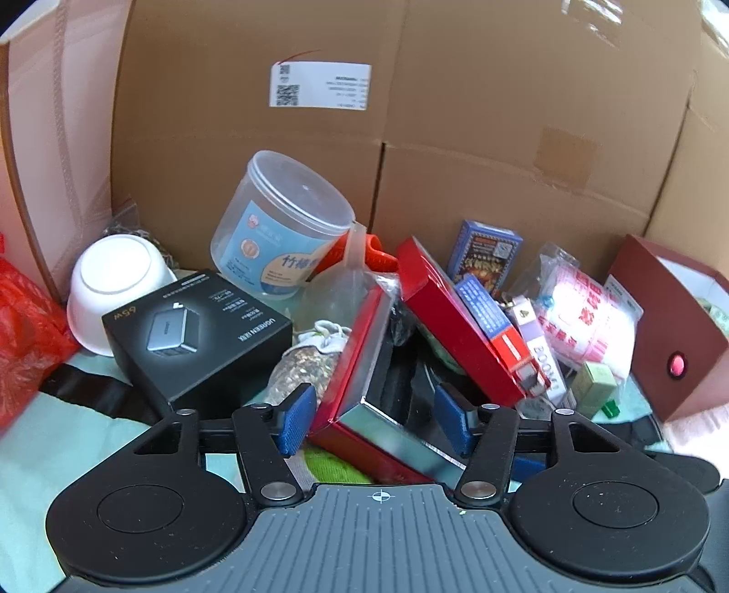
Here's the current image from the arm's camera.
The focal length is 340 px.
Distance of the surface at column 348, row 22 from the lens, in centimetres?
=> About 19.5 centimetres.
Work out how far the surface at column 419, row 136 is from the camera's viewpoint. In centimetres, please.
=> 26.0 centimetres from the camera.
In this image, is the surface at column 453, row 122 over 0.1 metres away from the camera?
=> Yes
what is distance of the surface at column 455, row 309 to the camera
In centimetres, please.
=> The camera is 17.2 centimetres from the surface at column 455, row 309.
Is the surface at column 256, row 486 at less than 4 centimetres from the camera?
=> No
